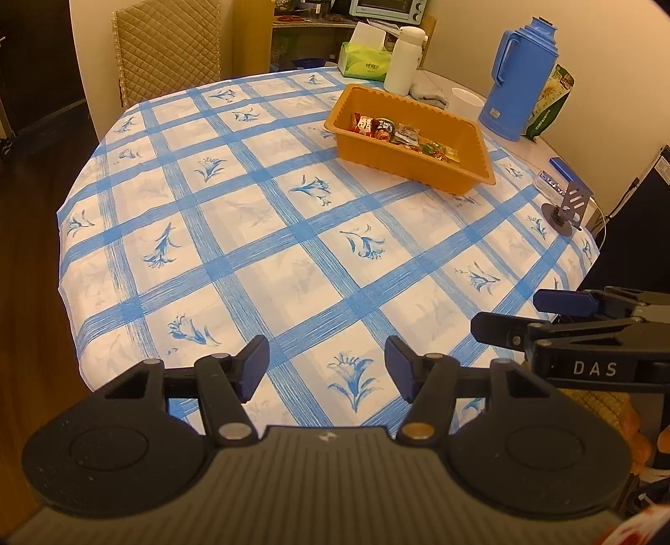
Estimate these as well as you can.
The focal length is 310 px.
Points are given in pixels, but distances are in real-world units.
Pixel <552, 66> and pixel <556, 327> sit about 78.3 cm from each other.
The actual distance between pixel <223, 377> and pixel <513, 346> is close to 15.0 cm.
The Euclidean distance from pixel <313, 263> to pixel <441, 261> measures 17.0 cm.
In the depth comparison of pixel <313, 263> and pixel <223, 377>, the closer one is pixel <223, 377>.
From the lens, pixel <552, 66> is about 50.0 cm away.
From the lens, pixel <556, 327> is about 12.3 cm away.
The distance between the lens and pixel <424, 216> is 43.9 cm.
